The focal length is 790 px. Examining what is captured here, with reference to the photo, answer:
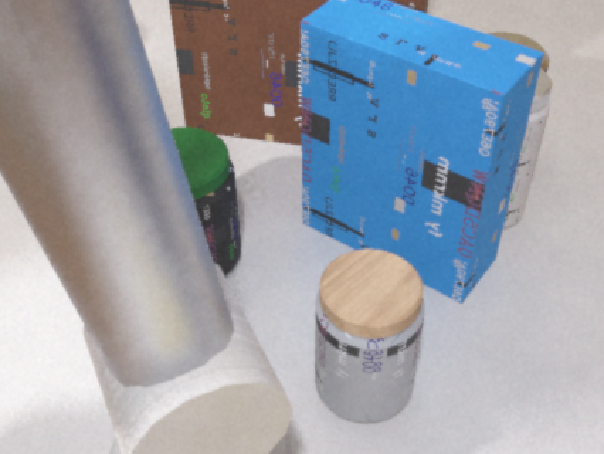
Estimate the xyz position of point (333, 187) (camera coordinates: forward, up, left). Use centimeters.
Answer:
(64.5, 3.2, -2.6)

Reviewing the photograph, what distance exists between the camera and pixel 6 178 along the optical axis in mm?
300

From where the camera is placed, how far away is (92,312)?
1.146ft

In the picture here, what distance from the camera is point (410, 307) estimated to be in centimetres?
49.1

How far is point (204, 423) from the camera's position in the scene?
394 mm

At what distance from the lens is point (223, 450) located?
0.418 metres

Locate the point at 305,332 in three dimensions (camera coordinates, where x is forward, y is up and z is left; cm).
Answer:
(61.5, -8.2, -0.3)

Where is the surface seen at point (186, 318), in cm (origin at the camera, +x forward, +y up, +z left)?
(36.1, -4.1, 5.2)

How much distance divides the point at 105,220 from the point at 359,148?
0.326m

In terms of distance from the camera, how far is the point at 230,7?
68.7cm

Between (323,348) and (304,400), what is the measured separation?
0.069 meters

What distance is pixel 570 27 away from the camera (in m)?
0.934

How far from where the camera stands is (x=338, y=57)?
0.558m

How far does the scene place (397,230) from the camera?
0.628 metres
